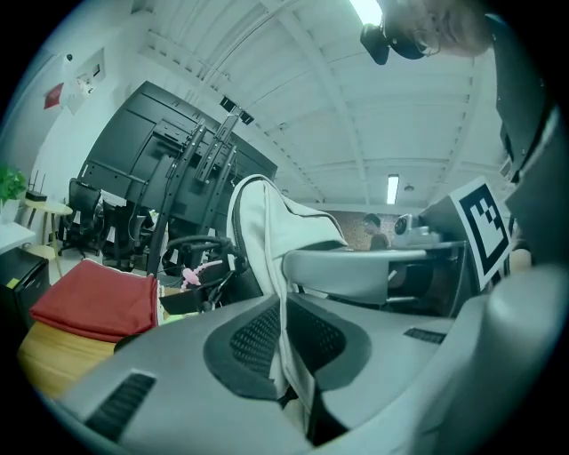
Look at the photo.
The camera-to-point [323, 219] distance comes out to 0.3 m.
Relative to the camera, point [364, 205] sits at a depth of 3.7 m.
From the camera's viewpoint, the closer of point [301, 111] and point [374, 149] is point [301, 111].
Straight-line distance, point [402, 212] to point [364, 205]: 1.1 m.
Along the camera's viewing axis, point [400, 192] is 2.8 m out.
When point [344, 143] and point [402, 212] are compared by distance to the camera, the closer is point [344, 143].
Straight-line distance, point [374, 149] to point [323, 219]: 2.6 m.
